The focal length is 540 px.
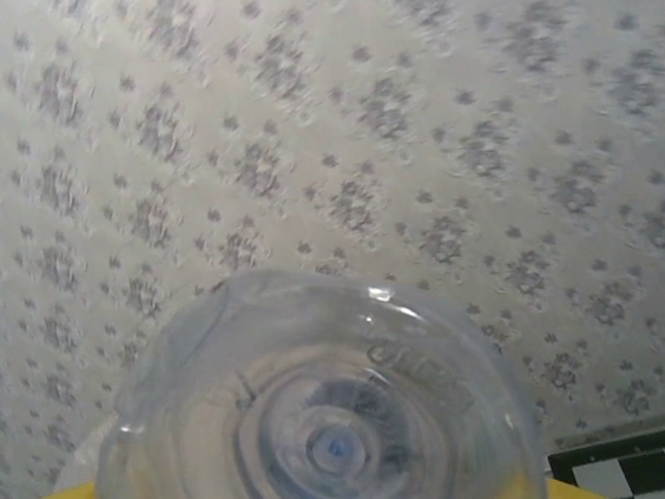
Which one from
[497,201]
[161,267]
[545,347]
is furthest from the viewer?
[545,347]

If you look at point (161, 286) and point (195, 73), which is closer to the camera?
point (195, 73)

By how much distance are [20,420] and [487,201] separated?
1.952 ft

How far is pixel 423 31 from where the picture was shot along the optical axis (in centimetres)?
40.5

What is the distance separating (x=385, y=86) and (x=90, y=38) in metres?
0.23

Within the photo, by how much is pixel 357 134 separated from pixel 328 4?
0.10 meters

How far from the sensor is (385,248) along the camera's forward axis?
1.625ft

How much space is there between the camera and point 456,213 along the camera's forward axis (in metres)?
0.48

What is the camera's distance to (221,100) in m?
0.43

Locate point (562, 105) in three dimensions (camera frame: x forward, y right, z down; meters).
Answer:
(0.430, 0.174, -0.109)

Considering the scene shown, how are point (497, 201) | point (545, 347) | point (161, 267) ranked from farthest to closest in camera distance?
1. point (545, 347)
2. point (161, 267)
3. point (497, 201)

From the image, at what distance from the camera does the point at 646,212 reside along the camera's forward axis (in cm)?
47.2

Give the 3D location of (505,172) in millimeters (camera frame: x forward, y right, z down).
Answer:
(457, 141, -63)

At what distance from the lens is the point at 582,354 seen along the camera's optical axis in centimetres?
55.0

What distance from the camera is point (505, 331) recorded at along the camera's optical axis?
538 millimetres

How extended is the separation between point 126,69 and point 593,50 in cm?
35.1

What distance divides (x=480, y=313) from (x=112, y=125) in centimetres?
37.4

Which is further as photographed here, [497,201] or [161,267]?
[161,267]

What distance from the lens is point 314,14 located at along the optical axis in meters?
0.40

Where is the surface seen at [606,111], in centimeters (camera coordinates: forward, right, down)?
(43.1, 20.8, -10.5)

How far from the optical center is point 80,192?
0.47 m

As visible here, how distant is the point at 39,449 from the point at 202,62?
1.777 feet
